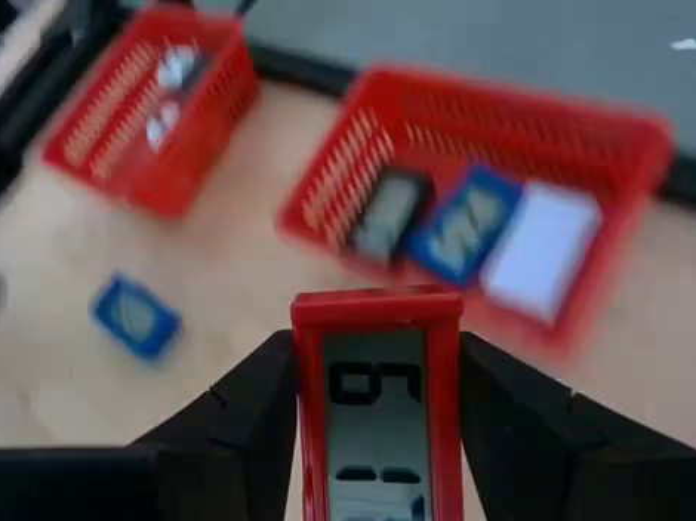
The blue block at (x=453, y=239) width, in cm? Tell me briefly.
3.6 centimetres wide.
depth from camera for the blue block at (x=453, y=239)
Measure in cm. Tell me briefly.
25.6 centimetres, roughly.
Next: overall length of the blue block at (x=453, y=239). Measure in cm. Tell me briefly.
Maybe 6.5 centimetres.
